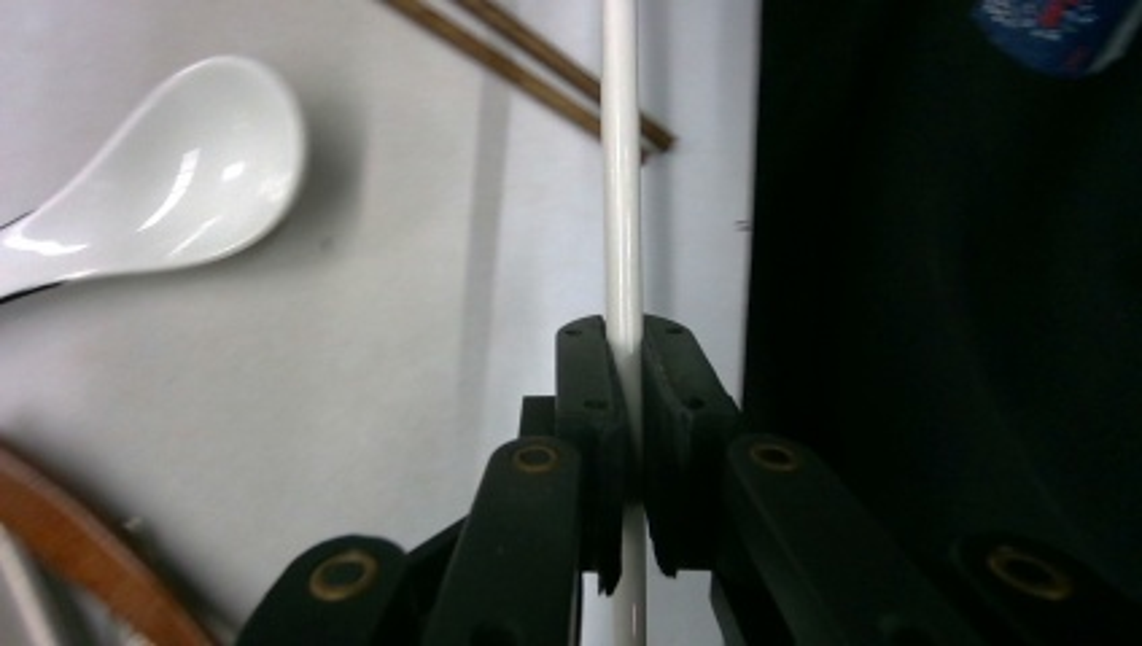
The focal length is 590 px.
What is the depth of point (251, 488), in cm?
14.3
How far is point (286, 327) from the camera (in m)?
0.146
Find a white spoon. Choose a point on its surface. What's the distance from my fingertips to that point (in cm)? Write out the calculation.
Where the fingertips would meet: pixel (620, 362), depth ≈ 11.4 cm
White spoon: pixel (184, 189), depth ≈ 13.4 cm
Ahead = object depth − fingertip depth = 13.4 − 11.4 = 2.0 cm
Right of the fingertips ≈ -9.9 cm
Down from the fingertips ≈ -3.9 cm
Straight-line distance = √(ahead² + right² + down²) = √(2.0² + (-9.9)² + (-3.9)²) = 10.8 cm
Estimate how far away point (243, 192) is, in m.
0.132
